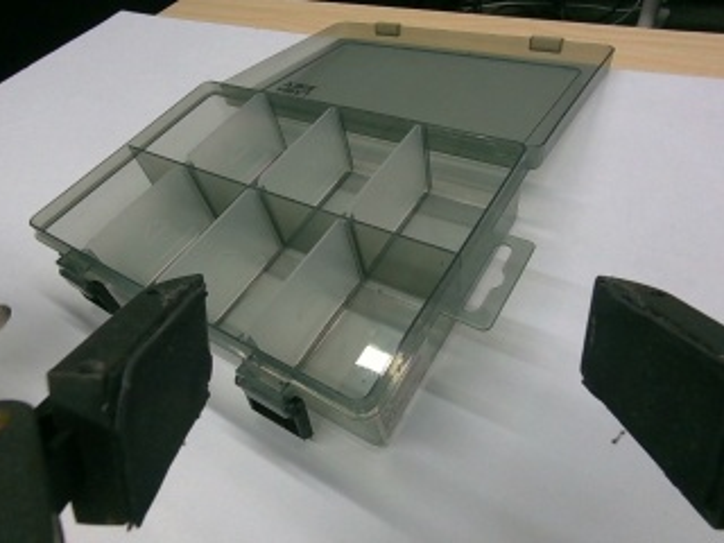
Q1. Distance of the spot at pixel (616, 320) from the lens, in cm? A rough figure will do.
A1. ~8 cm.

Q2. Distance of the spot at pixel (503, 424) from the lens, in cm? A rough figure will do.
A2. ~17 cm.

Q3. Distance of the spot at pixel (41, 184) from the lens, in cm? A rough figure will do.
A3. ~33 cm.

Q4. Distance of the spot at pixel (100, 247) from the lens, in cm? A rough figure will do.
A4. ~22 cm.

